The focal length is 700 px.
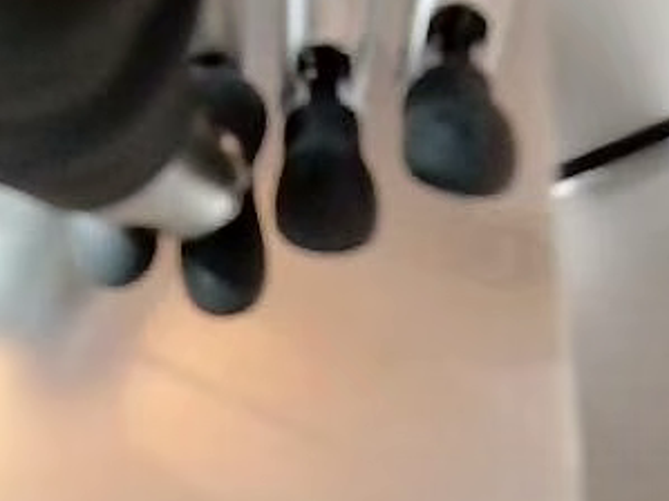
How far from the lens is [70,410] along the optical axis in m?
0.152

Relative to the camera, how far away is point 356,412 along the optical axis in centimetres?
17.5

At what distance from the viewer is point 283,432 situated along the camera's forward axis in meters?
0.168

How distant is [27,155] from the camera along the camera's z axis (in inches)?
2.68

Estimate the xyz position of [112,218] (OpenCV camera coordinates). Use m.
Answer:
(-0.031, -0.005, 0.097)

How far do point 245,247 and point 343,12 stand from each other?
55mm

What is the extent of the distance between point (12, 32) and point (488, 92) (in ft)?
0.394

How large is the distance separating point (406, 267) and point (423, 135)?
0.169 ft

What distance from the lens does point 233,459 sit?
0.540 ft

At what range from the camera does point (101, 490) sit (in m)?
0.155

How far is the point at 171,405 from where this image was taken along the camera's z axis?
15.7 centimetres

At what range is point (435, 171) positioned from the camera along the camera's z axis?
15.6 centimetres

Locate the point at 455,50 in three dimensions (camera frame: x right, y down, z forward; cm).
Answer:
(2.4, -4.2, 15.4)

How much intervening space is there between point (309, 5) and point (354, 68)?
1.7cm

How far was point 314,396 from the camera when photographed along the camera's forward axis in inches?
6.84

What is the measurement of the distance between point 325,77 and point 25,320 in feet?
0.317

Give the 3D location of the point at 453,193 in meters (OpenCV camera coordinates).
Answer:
(0.025, -0.012, 0.160)

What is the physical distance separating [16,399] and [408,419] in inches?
3.71
